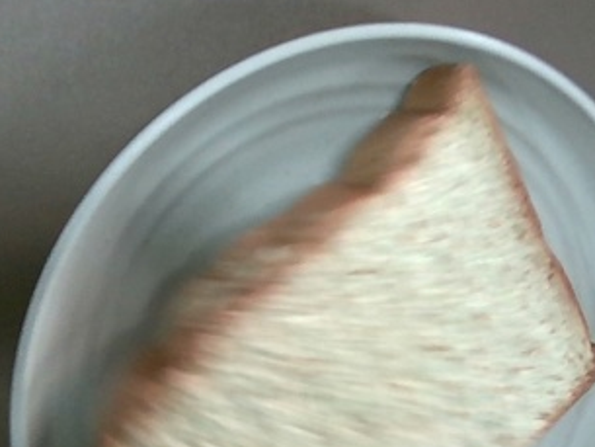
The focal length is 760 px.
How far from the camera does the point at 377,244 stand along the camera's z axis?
17.9 centimetres

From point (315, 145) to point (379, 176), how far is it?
34mm

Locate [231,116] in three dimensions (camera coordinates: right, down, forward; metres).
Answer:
(-0.016, -0.026, 0.197)

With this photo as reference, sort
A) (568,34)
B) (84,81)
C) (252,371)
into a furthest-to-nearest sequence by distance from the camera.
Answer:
1. (568,34)
2. (84,81)
3. (252,371)

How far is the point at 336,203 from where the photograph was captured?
18.1 centimetres

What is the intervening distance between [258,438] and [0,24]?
0.110 meters

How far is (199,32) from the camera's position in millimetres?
202

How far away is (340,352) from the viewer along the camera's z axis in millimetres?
178

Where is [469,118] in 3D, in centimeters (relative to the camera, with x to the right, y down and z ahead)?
(4.2, -2.6, 18.6)

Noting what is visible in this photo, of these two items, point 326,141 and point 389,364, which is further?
point 326,141

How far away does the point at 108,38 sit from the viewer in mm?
195

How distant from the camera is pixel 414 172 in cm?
18.0

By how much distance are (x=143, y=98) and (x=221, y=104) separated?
0.066ft

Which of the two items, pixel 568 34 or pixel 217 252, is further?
pixel 568 34

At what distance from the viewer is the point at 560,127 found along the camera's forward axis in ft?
0.792

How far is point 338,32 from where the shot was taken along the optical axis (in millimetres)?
206

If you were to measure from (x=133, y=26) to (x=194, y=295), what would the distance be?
0.067 meters

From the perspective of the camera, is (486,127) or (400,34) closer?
(486,127)

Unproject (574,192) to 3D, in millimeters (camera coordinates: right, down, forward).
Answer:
(92, -11, 247)

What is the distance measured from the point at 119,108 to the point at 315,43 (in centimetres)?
5.1

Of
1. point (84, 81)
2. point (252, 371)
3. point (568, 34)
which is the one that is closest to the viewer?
point (252, 371)

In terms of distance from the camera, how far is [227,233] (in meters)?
0.209

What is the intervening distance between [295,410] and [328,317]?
0.077ft
